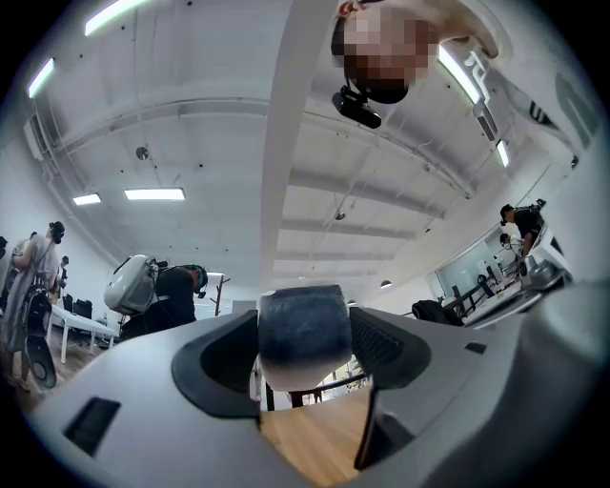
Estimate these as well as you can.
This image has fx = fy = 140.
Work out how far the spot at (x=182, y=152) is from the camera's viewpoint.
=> 1.82m from the camera.
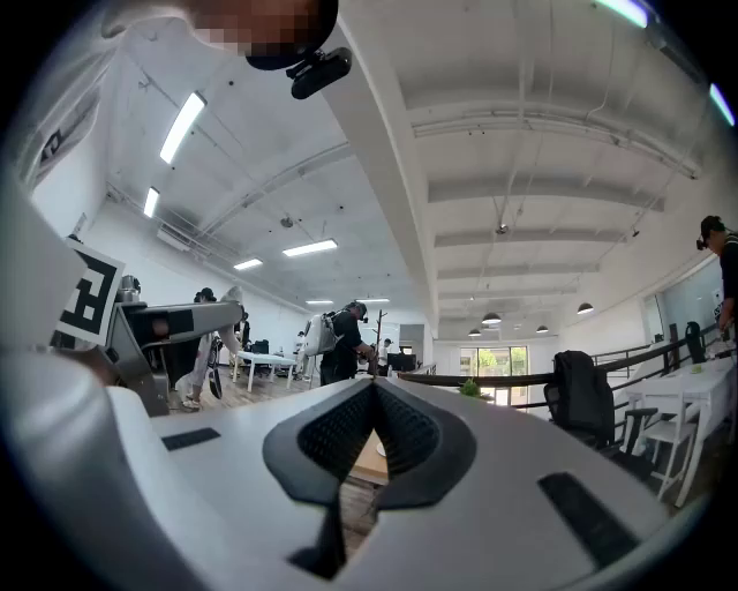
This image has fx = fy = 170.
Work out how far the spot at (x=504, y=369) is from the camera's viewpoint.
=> 5.16m from the camera.
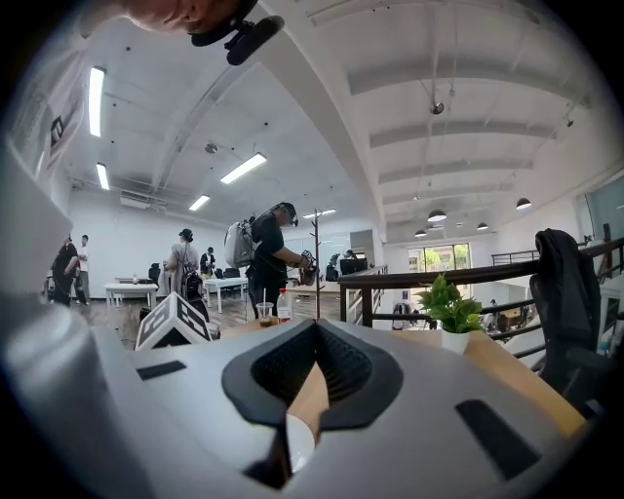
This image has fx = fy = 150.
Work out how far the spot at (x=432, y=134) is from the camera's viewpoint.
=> 2.17m from the camera.
